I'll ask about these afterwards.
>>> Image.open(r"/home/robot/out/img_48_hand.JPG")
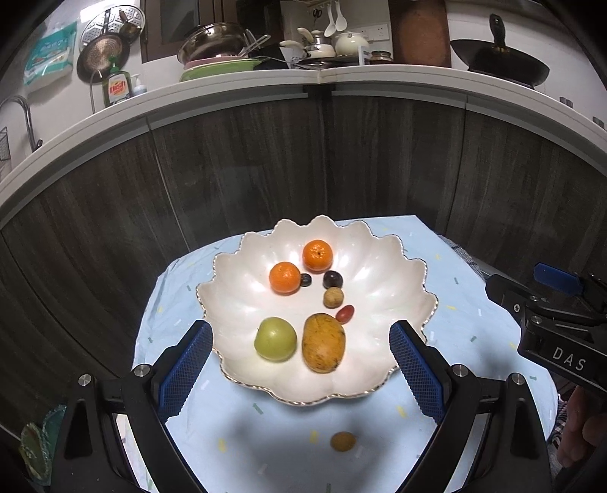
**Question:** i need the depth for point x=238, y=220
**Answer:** Around 54.9 centimeters

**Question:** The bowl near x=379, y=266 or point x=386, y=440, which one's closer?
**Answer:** Point x=386, y=440

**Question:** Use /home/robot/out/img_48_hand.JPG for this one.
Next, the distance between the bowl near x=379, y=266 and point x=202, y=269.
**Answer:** Around 30.3 centimeters

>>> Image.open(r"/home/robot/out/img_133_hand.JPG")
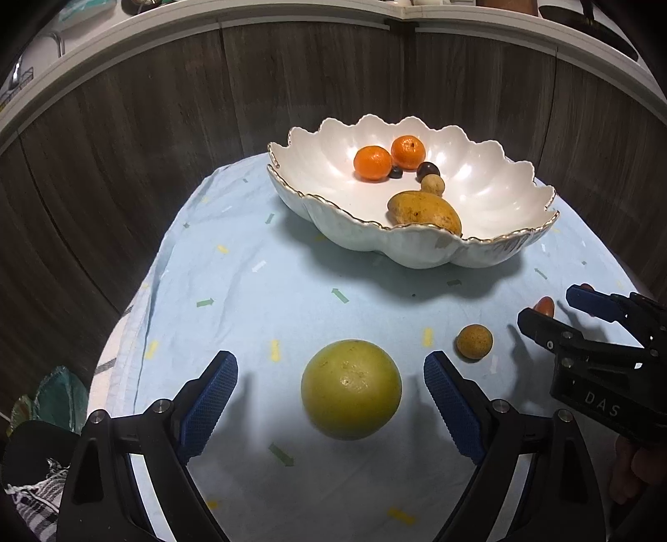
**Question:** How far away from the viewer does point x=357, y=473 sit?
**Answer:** Around 10.1 centimeters

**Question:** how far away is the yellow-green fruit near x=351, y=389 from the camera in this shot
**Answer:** Around 9.5 centimeters

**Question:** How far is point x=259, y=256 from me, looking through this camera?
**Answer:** Around 21.1 centimeters

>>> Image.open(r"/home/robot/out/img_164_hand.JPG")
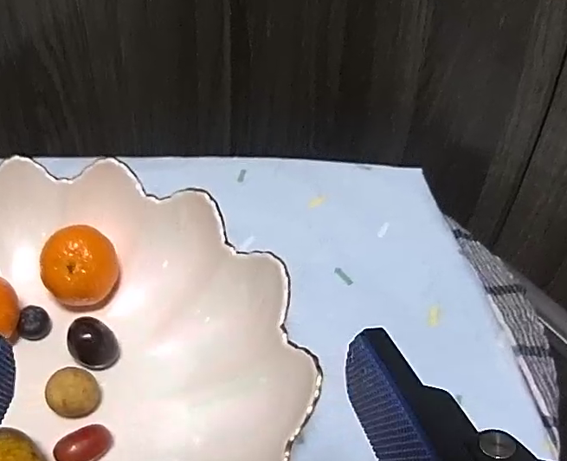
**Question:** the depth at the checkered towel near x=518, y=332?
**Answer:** Around 32.6 centimeters

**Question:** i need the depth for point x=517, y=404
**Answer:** Around 28.0 centimeters

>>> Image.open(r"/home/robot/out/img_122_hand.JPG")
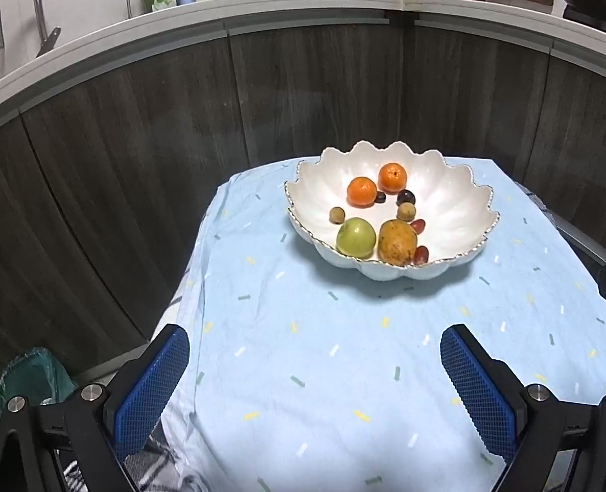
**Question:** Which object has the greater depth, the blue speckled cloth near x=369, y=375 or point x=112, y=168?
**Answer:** Point x=112, y=168

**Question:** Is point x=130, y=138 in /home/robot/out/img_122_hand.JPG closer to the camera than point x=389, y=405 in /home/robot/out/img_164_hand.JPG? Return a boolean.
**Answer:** False

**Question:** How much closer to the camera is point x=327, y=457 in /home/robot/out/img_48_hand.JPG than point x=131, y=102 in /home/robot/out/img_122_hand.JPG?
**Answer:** 27.5 centimeters

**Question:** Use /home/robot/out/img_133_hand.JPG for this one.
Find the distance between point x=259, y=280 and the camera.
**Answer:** Around 19.3 centimeters

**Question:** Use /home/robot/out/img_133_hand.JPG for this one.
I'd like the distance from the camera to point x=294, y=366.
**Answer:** Around 14.5 centimeters

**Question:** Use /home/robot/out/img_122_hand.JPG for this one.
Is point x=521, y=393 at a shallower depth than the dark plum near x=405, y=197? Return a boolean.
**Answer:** True

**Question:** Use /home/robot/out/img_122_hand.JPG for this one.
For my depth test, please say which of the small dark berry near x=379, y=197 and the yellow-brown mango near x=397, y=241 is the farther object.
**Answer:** The small dark berry

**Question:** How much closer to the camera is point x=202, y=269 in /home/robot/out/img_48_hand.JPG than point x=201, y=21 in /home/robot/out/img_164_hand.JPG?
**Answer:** 17.2 centimeters

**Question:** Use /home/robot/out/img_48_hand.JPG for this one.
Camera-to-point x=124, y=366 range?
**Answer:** Around 46.1 centimeters

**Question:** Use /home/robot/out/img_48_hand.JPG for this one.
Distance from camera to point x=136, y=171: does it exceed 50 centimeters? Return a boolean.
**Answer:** False

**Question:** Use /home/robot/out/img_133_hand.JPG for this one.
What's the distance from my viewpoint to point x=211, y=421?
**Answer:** Around 7.9 centimeters

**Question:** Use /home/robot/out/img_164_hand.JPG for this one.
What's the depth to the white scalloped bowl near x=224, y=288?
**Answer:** Around 28.3 centimeters

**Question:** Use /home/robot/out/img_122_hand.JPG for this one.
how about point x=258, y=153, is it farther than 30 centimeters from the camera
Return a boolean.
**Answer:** True

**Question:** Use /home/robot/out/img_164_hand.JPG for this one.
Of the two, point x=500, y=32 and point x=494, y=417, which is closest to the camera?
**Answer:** Point x=494, y=417

